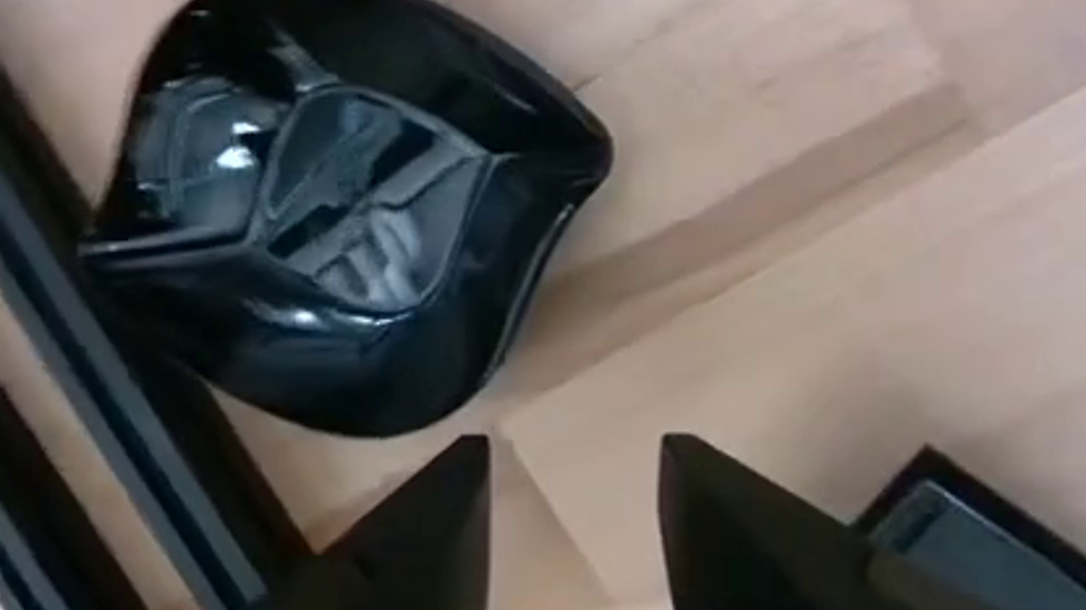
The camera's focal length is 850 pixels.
Estimate how far the glossy black leaf-shaped plate located at (346, 197) lies from the worktop located at (985, 158) in the physical scene. Answer in a sentence.
Answer: The 3D distance between the worktop located at (985, 158) and the glossy black leaf-shaped plate located at (346, 197) comes to 11 centimetres.
how wide is the glossy black leaf-shaped plate located at (346, 197), more than 14 centimetres? Answer yes or no.
Answer: No.
Quick one: depth of the glossy black leaf-shaped plate located at (346, 197)? Answer in a sentence.
Answer: The z-distance from the camera to the glossy black leaf-shaped plate located at (346, 197) is 15 centimetres.
